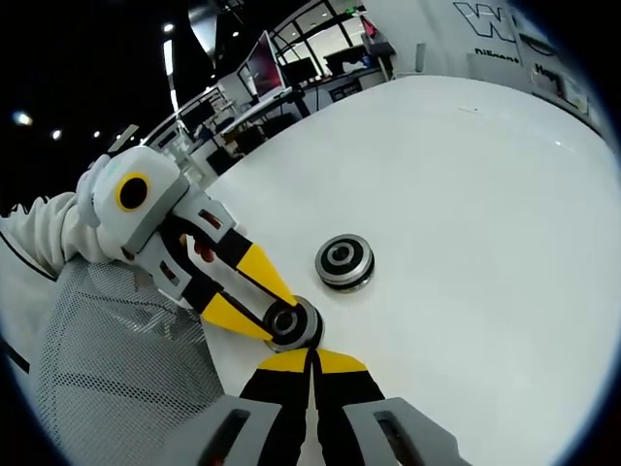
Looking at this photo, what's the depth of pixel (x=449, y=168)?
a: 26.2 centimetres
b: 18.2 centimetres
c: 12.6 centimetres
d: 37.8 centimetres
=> b
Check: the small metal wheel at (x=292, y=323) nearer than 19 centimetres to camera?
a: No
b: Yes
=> b
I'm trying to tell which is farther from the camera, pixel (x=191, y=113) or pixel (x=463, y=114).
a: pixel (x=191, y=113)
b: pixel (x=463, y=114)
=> a
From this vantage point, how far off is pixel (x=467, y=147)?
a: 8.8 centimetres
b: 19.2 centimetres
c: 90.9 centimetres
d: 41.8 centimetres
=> b
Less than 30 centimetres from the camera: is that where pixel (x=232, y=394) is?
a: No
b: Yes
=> b
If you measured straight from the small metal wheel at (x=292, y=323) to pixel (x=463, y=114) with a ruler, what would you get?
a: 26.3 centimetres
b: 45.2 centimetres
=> b
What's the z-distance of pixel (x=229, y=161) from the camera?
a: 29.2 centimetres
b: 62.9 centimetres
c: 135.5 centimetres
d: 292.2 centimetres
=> d
